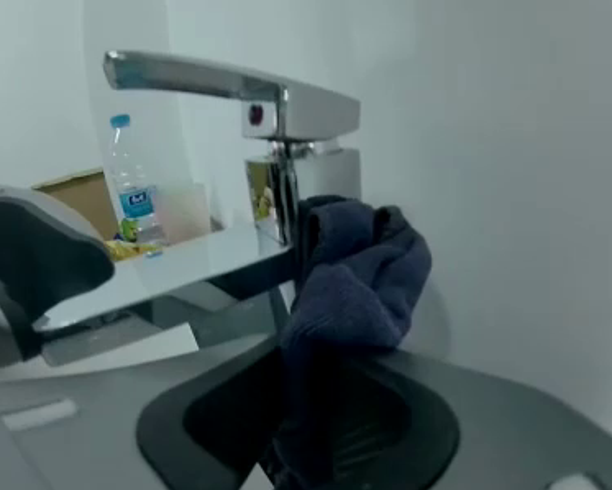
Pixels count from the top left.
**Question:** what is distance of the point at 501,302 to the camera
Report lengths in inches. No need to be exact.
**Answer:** 4 in

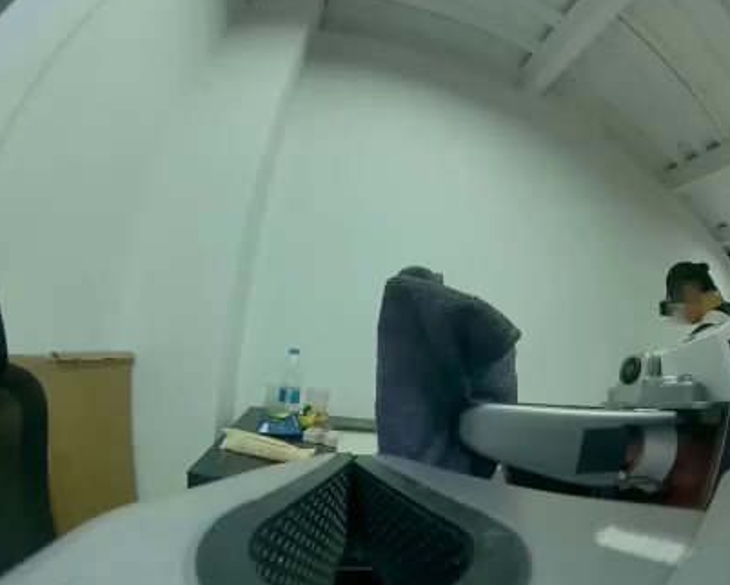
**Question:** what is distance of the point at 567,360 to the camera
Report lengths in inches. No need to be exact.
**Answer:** 46 in

